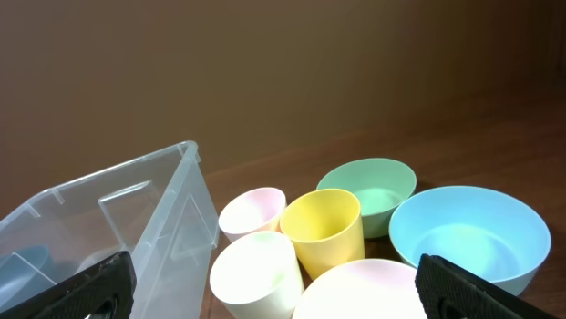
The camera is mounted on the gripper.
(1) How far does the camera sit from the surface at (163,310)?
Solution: 23.9 centimeters.
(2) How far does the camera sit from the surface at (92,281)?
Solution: 7.3 centimeters.
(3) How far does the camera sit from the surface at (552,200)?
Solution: 30.8 centimeters.
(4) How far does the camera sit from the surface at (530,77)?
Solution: 57.0 centimeters.
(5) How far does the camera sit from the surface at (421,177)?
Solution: 41.2 centimeters.
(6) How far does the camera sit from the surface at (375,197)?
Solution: 40.3 centimeters.
